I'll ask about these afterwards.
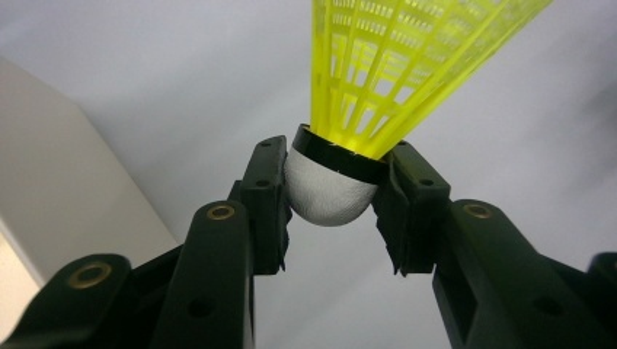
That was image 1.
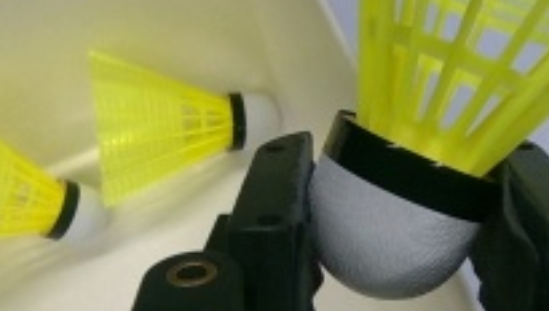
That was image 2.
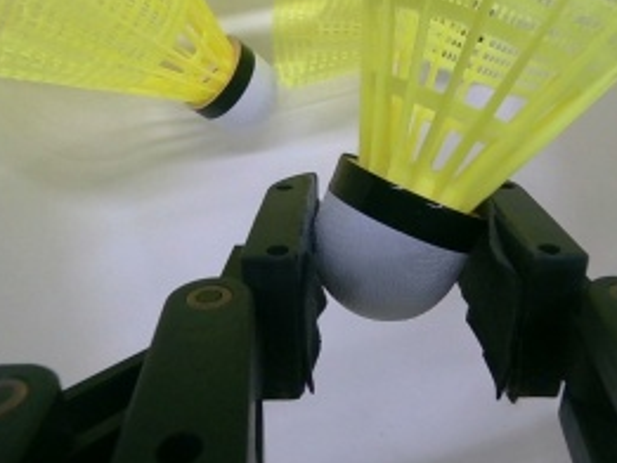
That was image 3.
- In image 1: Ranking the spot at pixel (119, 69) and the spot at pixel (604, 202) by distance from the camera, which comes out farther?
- the spot at pixel (604, 202)
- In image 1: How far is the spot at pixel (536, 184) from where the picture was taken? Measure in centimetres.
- 26.4 centimetres
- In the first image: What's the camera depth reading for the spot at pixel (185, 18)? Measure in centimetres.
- 24.3 centimetres
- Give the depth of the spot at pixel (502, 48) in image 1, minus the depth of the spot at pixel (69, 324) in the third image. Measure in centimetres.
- 8.8 centimetres
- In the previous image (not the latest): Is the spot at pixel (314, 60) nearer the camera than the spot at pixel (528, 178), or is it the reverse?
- the spot at pixel (528, 178)
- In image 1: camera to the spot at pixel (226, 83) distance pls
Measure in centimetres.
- 24.2 centimetres
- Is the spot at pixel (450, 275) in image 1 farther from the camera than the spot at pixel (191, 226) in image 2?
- no
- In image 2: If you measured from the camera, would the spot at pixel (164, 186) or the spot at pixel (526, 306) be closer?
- the spot at pixel (526, 306)
